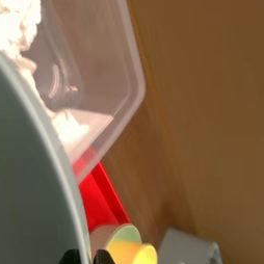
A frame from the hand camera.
The camera sees the point at [235, 101] at a depth of 0.58 m.
Going straight from the point at [84, 86] to the point at [223, 89] covers 0.25 m.
The nearer to the camera, of the point at [226, 29] and the point at [84, 86], is the point at [84, 86].
Measured from the camera, the closer of the point at [237, 152] and the point at [153, 0] is the point at [153, 0].
The direct distance between the point at [208, 158] and the point at [226, 29] works out to 0.28 m.
From the lens, the point at [223, 89] is about 0.57 m away.
The distance of the point at [237, 152] from the point at [153, 0] is about 0.31 m.
From the lens, the point at [208, 158] is about 0.69 m away.
